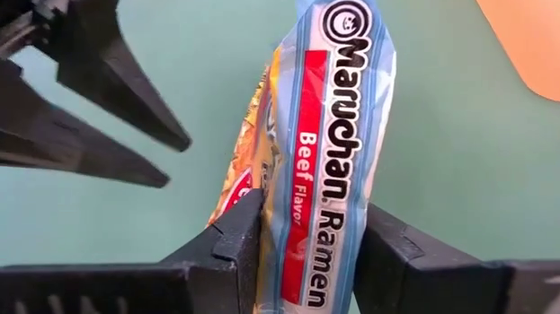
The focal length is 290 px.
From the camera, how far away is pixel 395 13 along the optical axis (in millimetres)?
168

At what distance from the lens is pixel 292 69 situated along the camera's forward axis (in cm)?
7.4

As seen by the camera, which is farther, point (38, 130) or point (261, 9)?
point (261, 9)

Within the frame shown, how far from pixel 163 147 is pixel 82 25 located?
0.377 ft

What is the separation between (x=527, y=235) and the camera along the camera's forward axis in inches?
4.86

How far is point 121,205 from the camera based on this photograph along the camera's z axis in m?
0.23

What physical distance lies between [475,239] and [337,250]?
0.10 m

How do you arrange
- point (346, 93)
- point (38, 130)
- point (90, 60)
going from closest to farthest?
point (346, 93)
point (38, 130)
point (90, 60)

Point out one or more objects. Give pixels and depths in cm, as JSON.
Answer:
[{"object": "blue-edged beef packet", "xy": [330, 156], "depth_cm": 7.0}]

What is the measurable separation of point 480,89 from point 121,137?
254mm

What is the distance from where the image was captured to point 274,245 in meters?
0.08

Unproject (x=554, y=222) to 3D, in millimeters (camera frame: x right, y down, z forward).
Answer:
(114, 27, 121)

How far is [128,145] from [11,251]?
0.17 m

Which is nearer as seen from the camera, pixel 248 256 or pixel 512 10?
pixel 248 256

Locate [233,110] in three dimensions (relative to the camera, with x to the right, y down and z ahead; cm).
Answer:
(-3.2, -3.2, 20.3)

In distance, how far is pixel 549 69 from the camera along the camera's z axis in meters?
0.13

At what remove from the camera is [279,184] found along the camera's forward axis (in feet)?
0.25

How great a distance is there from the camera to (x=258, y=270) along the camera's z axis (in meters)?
0.08
